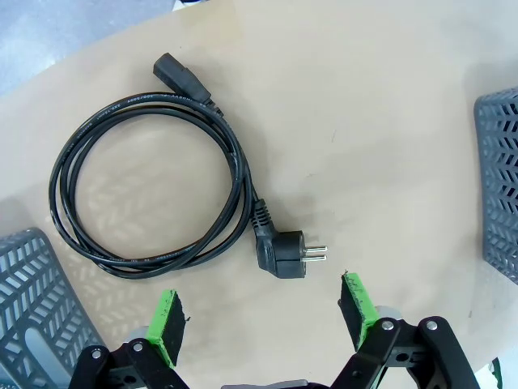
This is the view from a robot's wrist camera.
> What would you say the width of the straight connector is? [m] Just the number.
0.016
